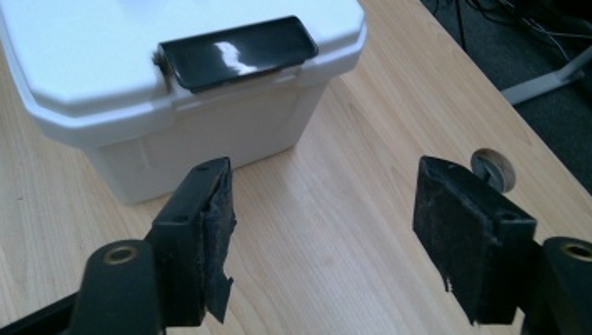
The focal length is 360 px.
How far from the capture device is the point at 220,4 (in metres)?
0.180

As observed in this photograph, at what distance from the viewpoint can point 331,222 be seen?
11.86 inches

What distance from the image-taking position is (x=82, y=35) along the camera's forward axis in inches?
6.06

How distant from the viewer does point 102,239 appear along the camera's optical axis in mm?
258

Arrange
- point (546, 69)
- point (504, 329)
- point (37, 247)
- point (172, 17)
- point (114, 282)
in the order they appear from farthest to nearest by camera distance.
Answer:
1. point (546, 69)
2. point (504, 329)
3. point (37, 247)
4. point (172, 17)
5. point (114, 282)

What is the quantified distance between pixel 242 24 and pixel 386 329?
234mm

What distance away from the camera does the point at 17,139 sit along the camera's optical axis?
0.906 feet

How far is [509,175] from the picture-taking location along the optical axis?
36.7 centimetres

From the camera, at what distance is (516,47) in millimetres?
1507

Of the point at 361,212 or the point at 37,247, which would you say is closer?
the point at 37,247

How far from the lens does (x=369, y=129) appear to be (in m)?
0.352

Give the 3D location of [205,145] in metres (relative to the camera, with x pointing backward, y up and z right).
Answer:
(-0.234, 0.014, -0.058)

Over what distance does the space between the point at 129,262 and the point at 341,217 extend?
0.826 ft

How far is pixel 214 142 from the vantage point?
9.24 inches

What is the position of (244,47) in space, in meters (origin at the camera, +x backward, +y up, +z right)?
(-0.158, 0.053, -0.023)

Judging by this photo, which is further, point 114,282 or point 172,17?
point 172,17

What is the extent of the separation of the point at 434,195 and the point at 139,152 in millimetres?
168

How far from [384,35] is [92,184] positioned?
33.8 centimetres

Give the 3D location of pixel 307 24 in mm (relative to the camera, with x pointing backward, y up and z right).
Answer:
(-185, 74, 6)

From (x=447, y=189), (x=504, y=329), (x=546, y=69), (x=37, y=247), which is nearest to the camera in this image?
(x=447, y=189)

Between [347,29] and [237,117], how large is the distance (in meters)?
0.081

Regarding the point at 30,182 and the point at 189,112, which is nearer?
the point at 189,112

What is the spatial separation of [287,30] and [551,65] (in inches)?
68.88
